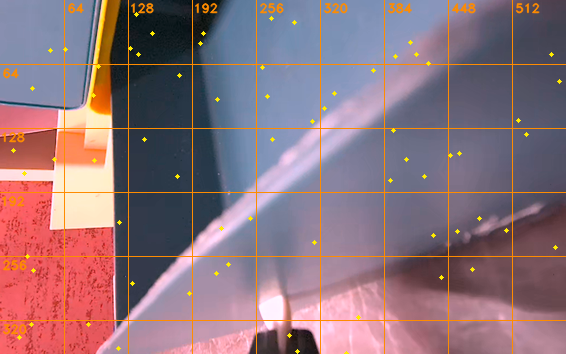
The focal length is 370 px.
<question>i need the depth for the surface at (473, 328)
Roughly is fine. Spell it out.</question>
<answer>nine centimetres</answer>
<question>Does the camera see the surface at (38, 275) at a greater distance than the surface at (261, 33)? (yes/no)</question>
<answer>yes</answer>
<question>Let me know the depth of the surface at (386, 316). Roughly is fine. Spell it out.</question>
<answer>eleven centimetres</answer>
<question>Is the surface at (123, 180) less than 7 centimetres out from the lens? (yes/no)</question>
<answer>no</answer>
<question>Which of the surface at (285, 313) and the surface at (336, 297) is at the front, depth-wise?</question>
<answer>the surface at (285, 313)</answer>
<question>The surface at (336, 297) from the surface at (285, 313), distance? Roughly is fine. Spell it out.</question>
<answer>four centimetres</answer>
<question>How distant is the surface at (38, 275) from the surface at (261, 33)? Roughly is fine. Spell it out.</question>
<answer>sixty-two centimetres</answer>
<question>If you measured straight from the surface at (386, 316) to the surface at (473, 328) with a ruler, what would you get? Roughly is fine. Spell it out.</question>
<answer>three centimetres</answer>
